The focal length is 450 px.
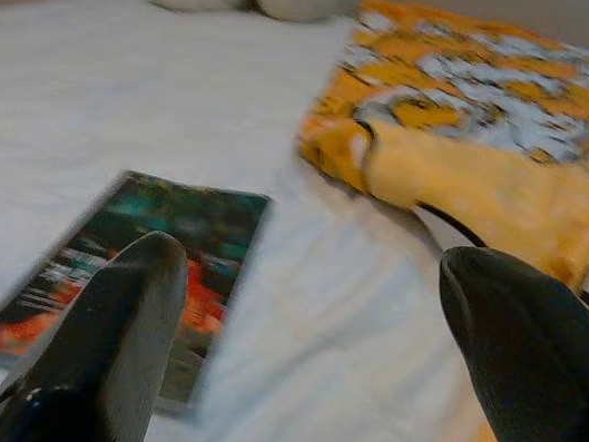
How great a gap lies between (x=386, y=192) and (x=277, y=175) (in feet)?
0.388

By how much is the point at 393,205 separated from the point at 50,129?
0.389 meters

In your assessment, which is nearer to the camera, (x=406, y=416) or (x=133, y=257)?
(x=133, y=257)

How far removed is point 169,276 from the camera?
0.091 m

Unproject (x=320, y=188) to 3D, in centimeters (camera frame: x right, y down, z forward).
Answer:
(2.5, -3.1, 44.7)

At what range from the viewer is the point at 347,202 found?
42.5cm

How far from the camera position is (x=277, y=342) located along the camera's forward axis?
11.34 inches

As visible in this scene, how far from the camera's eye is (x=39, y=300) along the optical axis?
11.24 inches

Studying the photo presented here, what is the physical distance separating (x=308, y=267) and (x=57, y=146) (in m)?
0.316

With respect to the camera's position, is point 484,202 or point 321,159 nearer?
point 484,202

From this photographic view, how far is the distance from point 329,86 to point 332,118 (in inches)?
5.89

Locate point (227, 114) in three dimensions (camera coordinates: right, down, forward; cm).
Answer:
(-8.7, -13.8, 58.6)

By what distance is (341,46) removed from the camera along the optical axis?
907 millimetres

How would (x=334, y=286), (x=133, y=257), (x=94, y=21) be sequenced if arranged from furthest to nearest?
(x=94, y=21), (x=334, y=286), (x=133, y=257)

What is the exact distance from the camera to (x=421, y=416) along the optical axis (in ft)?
0.844

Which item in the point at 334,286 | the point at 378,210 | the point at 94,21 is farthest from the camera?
the point at 94,21

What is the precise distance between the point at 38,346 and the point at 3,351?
0.238 m

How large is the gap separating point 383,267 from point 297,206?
105 mm

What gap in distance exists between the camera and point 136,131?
1.706 feet

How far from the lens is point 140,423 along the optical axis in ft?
0.248

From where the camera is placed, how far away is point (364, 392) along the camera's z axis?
267mm

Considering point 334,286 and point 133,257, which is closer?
point 133,257

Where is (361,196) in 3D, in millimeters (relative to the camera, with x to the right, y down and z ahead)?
(63, -23, 433)
